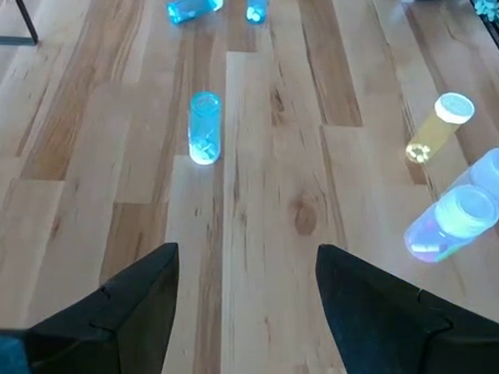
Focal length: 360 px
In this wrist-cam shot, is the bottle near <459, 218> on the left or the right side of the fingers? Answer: Should be right.
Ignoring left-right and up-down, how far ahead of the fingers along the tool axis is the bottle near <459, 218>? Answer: 0.109 m from the fingertips.
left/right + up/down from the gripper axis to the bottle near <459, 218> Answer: You'd move 0.139 m right and 0.031 m down.
